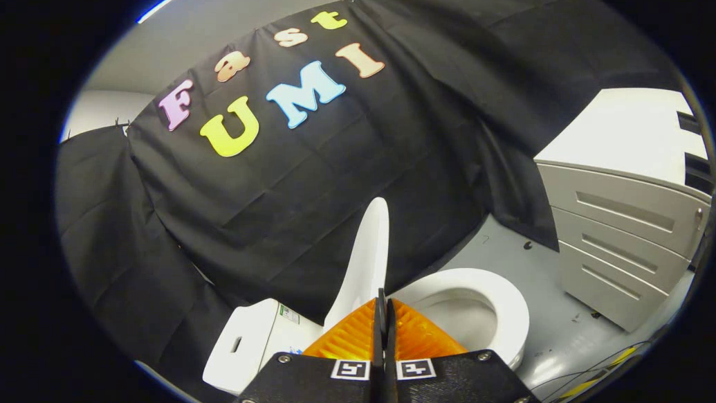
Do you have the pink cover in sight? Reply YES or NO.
NO
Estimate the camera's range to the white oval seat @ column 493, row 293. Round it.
About 31 centimetres
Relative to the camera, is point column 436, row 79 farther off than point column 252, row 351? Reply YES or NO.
YES
